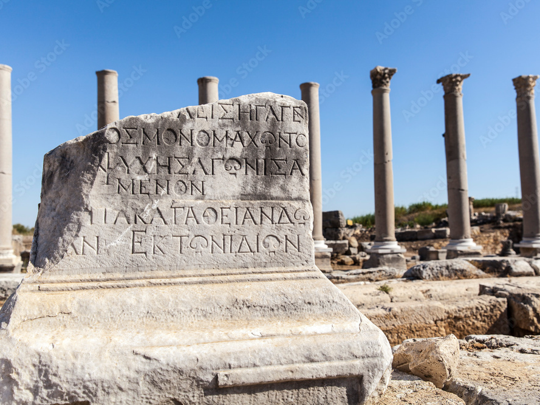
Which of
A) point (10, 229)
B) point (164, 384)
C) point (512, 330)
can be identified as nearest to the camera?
point (164, 384)

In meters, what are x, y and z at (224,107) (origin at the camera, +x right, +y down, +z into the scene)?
(-0.32, -0.67, 3.03)

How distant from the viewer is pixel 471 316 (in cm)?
483

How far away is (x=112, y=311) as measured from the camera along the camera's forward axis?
260cm

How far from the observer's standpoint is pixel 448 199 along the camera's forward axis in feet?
41.2

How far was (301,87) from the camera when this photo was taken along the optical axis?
11889 mm

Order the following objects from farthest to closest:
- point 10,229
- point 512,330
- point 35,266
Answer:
point 10,229, point 512,330, point 35,266

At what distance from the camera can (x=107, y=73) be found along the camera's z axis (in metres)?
10.9

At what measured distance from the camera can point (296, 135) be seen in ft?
10.3

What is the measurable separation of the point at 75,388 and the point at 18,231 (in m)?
27.7

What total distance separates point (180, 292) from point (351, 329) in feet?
3.67

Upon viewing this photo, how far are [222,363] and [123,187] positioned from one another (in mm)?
1322

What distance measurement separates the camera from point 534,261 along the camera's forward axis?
8.58 metres

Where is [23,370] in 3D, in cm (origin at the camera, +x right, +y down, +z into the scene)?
(-130, 89, 225)

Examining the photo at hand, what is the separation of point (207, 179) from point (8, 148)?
34.0 ft

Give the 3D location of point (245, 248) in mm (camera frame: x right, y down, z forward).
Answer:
(-170, 323, 2977)

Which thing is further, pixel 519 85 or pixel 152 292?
pixel 519 85

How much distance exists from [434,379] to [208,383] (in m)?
1.58

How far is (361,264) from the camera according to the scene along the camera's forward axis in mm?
15119

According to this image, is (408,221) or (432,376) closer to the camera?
(432,376)

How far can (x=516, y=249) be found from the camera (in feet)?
62.1

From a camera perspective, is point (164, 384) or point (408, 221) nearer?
point (164, 384)

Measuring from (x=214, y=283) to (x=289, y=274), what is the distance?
53 cm
